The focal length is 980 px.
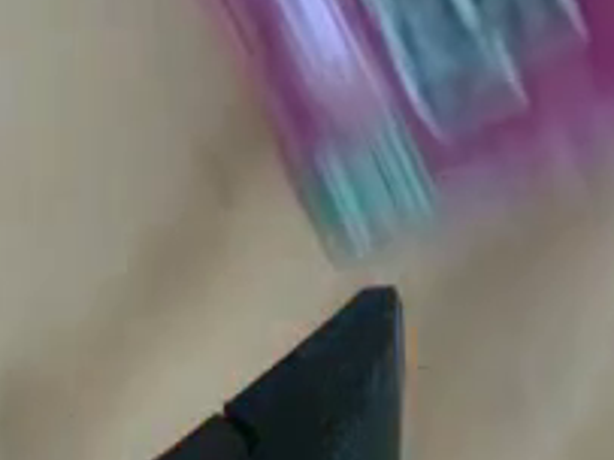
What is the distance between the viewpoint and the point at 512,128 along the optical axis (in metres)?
0.140

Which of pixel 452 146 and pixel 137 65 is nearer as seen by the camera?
pixel 452 146

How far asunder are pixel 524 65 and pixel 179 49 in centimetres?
6.4

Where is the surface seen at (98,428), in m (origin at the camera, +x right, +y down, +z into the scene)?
(-0.038, 0.036, 0.190)

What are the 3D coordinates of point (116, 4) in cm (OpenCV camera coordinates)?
(-3.2, -3.9, 17.1)

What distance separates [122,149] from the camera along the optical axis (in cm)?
17.7

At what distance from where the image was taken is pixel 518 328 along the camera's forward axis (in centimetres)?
19.0

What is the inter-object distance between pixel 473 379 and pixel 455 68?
7.6cm

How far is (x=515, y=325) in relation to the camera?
190 millimetres

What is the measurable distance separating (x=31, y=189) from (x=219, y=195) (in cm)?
3.2

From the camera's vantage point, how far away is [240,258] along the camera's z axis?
18.3 cm

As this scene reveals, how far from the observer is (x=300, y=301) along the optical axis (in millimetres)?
186

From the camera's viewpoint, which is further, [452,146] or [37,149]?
[37,149]

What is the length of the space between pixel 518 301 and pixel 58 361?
86 millimetres

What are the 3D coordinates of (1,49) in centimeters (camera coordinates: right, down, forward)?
(-5.1, -3.1, 17.2)

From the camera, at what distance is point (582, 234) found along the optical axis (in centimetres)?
18.6

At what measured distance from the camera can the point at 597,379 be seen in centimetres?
19.4

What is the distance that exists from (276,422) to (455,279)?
0.379 ft

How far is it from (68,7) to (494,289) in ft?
0.305

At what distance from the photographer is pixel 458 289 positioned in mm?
187
